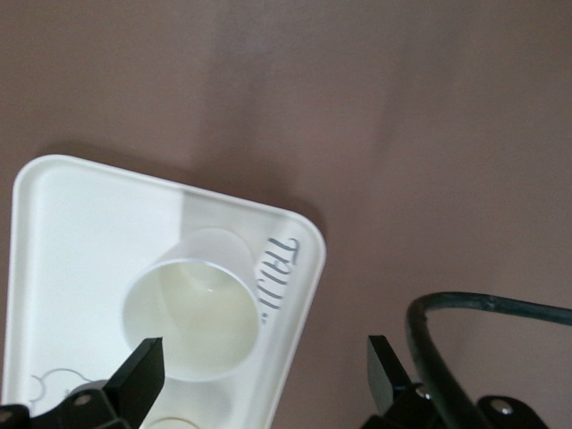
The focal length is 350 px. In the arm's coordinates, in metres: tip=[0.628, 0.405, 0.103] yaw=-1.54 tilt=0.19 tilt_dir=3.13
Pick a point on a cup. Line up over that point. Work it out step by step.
Cup: pixel (193, 299)
Where the gripper would land: (273, 252)
Gap right in the picture ~ -0.061 m
Gap up in the picture ~ -0.033 m
Picture right, in the arm's axes = (cos(yaw), sin(yaw)) = (cos(-1.54), sin(-1.54)) = (0.031, -1.000)
Picture up, in the arm's axes = (-sin(yaw), cos(yaw)) = (1.000, 0.031)
Move = gap right * picture right + gap up * picture up = -0.061 * (0.031, -1.000) + (-0.033) * (1.000, 0.031) = (-0.035, 0.060) m
Target = tip + move = (0.628, 0.405) + (-0.035, 0.060) = (0.593, 0.465) m
Length of the move = sqrt((-0.035)**2 + 0.060**2) = 0.069 m
Lined up before moving (within 0.02 m)? 0.069 >= 0.02, so no
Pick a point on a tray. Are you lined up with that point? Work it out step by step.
Tray: pixel (92, 222)
Where the gripper would land: (273, 252)
Gap right in the picture ~ -0.132 m
Gap up in the picture ~ 0.027 m
Picture right, in the arm's axes = (cos(yaw), sin(yaw)) = (cos(-1.54), sin(-1.54)) = (0.031, -1.000)
Picture up, in the arm's axes = (-sin(yaw), cos(yaw)) = (1.000, 0.031)
Move = gap right * picture right + gap up * picture up = -0.132 * (0.031, -1.000) + 0.027 * (1.000, 0.031) = (0.023, 0.133) m
Target = tip + move = (0.628, 0.405) + (0.023, 0.133) = (0.651, 0.538) m
Length of the move = sqrt(0.023**2 + 0.133**2) = 0.135 m
Lined up (within 0.02 m)? 0.135 >= 0.02, so no
